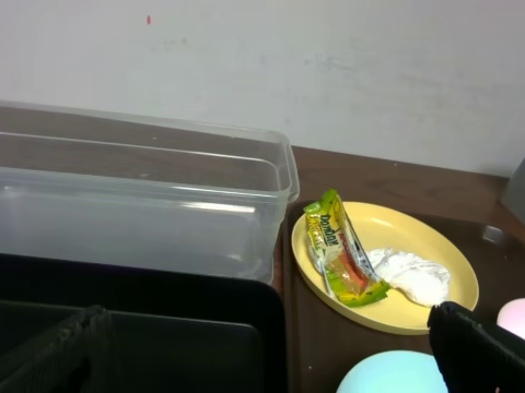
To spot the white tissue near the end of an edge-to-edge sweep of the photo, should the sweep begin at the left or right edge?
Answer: left
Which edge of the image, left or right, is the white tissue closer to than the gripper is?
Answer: right
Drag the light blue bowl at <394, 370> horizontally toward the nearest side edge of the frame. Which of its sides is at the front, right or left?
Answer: right
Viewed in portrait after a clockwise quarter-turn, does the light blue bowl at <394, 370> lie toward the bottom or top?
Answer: bottom
